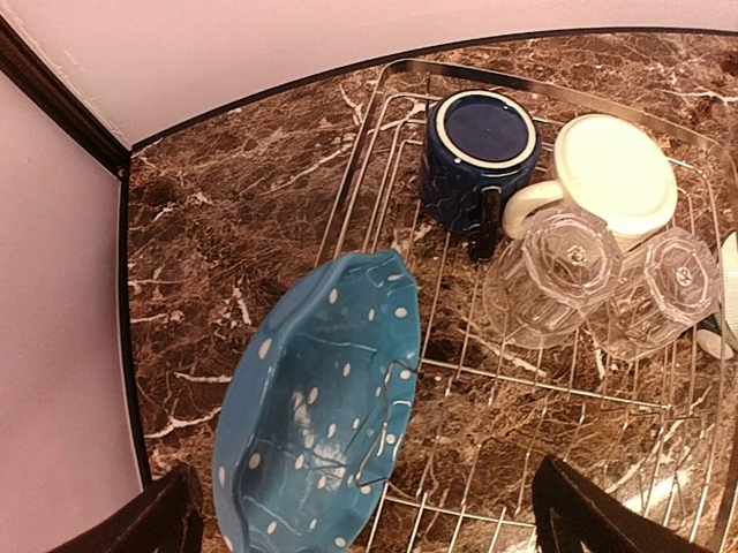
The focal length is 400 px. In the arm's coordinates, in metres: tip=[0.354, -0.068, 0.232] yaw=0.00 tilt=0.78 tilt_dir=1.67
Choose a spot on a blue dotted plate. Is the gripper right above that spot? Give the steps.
Blue dotted plate: pixel (317, 426)
Spot straight below the gripper: (393, 442)
Gap right in the image: about -0.036 m
Gap up in the image: about 0.015 m
Image right, in the arm's axes = (cos(yaw), sin(yaw)) = (cos(0.00), sin(0.00)) = (1.000, 0.000)
Image up, in the arm's axes = (-sin(yaw), cos(yaw)) = (0.000, 1.000)
Move = gap right * image right + gap up * image up = -0.036 * (1.000, 0.000) + 0.015 * (0.000, 1.000) = (-0.036, 0.015) m
New position = tip + move = (0.354, -0.068) + (-0.036, 0.015) = (0.318, -0.053) m
Distance to move = sqrt((-0.036)^2 + 0.015^2) = 0.039 m
Lined up (within 0.02 m)? 0.039 >= 0.02, so no
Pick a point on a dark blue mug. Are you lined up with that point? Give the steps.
Dark blue mug: pixel (479, 150)
Spot straight below the gripper: (393, 442)
Gap right in the image: about 0.067 m
Gap up in the image: about 0.180 m
Image right, in the arm's axes = (cos(yaw), sin(yaw)) = (cos(0.00), sin(0.00)) = (1.000, 0.000)
Image up, in the arm's axes = (-sin(yaw), cos(yaw)) = (0.000, 1.000)
Move = gap right * image right + gap up * image up = 0.067 * (1.000, 0.000) + 0.180 * (0.000, 1.000) = (0.067, 0.180) m
New position = tip + move = (0.354, -0.068) + (0.067, 0.180) = (0.421, 0.112) m
Distance to move = sqrt(0.067^2 + 0.180^2) = 0.192 m
Lined up (within 0.02 m)? 0.192 >= 0.02, so no
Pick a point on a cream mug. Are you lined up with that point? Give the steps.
Cream mug: pixel (611, 173)
Spot straight below the gripper: (393, 442)
Gap right in the image: about 0.161 m
Gap up in the image: about 0.161 m
Image right, in the arm's axes = (cos(yaw), sin(yaw)) = (cos(0.00), sin(0.00)) = (1.000, 0.000)
Image up, in the arm's axes = (-sin(yaw), cos(yaw)) = (0.000, 1.000)
Move = gap right * image right + gap up * image up = 0.161 * (1.000, 0.000) + 0.161 * (0.000, 1.000) = (0.161, 0.161) m
New position = tip + move = (0.354, -0.068) + (0.161, 0.161) = (0.515, 0.093) m
Distance to move = sqrt(0.161^2 + 0.161^2) = 0.228 m
Lined up (within 0.02 m)? 0.228 >= 0.02, so no
